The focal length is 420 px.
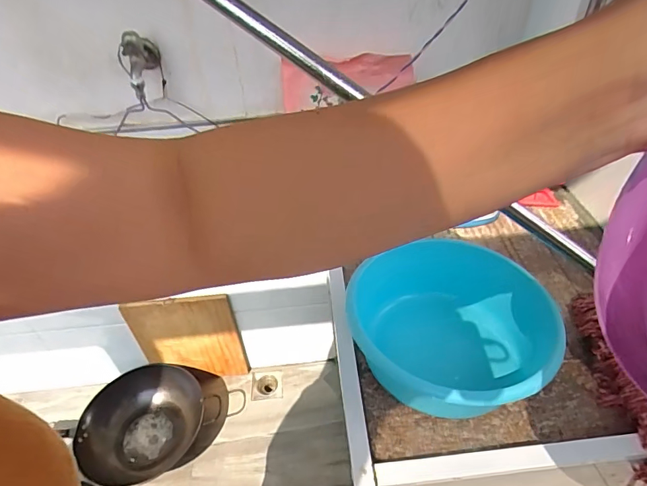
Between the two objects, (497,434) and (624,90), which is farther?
(497,434)

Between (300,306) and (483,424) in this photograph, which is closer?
(483,424)

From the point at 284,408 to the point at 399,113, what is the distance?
1.320 metres

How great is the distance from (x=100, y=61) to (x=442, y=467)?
2.760 feet

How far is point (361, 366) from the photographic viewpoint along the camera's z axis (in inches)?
25.39

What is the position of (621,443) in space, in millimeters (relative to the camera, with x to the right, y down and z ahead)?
(370, 249, 525)

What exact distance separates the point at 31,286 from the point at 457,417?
1.754 feet

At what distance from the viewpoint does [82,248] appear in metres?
0.192

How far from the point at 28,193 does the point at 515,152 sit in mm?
197

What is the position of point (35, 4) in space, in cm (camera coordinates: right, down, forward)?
(-49.2, -40.7, 72.1)

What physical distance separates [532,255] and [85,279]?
820 mm

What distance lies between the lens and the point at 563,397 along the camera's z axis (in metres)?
0.600

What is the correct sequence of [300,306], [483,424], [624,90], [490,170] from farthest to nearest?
[300,306], [483,424], [490,170], [624,90]

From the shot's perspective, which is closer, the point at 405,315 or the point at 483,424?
the point at 483,424

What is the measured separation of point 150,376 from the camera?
1349 millimetres

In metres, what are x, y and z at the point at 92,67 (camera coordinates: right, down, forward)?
(-0.407, -0.310, 0.744)

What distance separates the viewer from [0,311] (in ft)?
0.660

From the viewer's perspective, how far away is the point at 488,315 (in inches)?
27.58

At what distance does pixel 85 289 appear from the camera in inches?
8.14

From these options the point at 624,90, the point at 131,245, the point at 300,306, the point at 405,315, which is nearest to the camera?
the point at 624,90

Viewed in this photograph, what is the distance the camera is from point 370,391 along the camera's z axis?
61.5 centimetres

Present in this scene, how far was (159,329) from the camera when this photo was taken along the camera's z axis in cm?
124.5

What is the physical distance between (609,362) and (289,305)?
816 mm
